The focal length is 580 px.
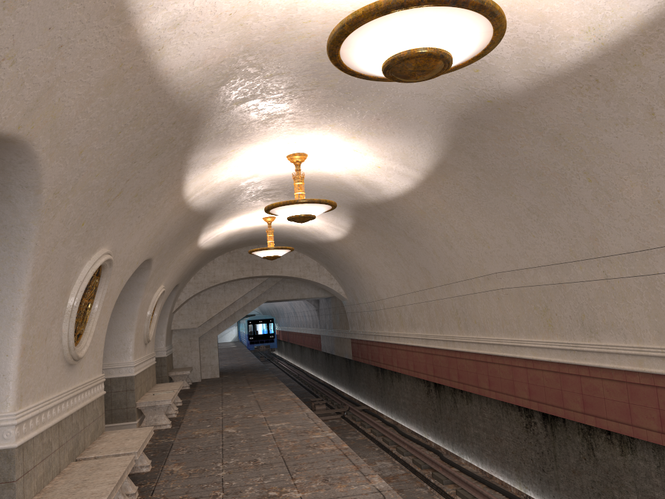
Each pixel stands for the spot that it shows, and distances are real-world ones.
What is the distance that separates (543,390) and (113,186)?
5.74 m

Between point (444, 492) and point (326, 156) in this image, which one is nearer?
point (326, 156)

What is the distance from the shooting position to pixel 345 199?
1037cm

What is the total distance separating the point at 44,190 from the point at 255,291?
595 inches

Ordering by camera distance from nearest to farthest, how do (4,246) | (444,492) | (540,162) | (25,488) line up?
(4,246)
(25,488)
(540,162)
(444,492)

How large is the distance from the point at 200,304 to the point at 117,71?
1467 cm

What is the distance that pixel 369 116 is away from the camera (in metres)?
6.53

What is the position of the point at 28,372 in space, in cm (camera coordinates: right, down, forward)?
(-243, 98, 460)

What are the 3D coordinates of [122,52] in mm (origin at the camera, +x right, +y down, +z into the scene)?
(-1255, -1174, 3441)

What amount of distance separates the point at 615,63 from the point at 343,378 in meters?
17.4

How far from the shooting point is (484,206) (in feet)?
24.3

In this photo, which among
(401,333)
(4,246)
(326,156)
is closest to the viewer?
(4,246)

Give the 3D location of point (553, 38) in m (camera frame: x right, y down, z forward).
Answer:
(1.65, -1.58, 4.30)

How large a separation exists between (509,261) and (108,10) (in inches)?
238

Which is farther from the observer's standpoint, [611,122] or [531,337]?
[531,337]

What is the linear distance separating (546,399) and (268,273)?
11041 millimetres

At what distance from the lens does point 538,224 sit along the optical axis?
665cm

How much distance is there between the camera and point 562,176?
5.76 meters

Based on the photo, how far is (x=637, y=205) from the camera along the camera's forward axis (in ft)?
16.9

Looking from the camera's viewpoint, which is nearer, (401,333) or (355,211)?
(355,211)

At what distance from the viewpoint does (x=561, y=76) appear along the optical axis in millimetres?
4657

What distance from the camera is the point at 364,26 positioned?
299cm

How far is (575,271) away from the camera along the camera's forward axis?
21.1 ft
